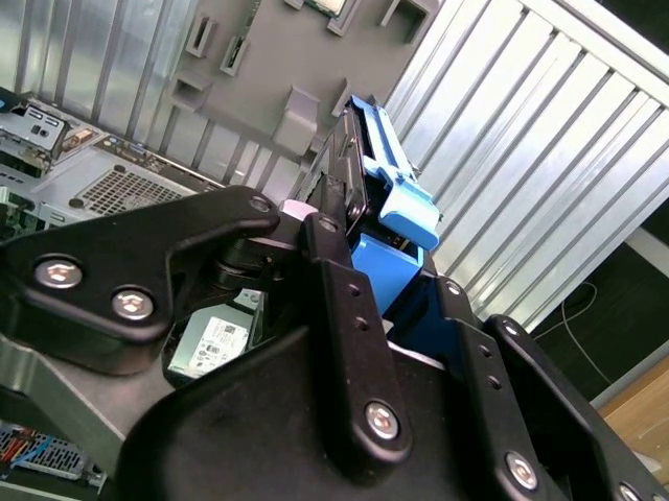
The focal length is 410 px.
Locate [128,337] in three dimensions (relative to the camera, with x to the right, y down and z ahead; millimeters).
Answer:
(-31, 14, 62)

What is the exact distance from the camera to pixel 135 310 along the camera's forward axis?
0.214ft

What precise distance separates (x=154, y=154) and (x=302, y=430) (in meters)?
0.476

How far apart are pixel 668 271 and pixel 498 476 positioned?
1158 millimetres

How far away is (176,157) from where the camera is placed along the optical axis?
486 millimetres

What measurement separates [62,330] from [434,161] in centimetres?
47.2

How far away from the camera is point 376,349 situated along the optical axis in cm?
7.7

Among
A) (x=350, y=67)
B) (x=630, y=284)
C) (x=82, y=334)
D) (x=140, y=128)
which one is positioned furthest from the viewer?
(x=630, y=284)

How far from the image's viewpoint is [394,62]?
0.427 meters

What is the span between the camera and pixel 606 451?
8.5 centimetres

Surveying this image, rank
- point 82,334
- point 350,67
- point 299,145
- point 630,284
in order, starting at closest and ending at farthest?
point 82,334 → point 299,145 → point 350,67 → point 630,284

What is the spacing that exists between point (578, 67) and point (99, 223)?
1.676 feet

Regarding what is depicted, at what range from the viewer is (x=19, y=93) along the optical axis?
44.7 centimetres

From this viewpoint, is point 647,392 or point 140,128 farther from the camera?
point 647,392

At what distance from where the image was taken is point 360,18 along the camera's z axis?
407mm

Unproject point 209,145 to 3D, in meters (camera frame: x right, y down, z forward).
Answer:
(-0.144, -0.119, 0.480)

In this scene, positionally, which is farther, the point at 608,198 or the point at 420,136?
the point at 608,198

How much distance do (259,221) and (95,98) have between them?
0.456 m

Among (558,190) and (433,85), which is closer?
(433,85)

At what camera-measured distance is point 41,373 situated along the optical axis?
0.208 ft

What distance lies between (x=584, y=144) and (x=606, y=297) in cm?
139.4

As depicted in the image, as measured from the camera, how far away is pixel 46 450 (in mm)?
537

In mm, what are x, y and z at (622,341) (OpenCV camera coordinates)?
(1199, 390, 1695)
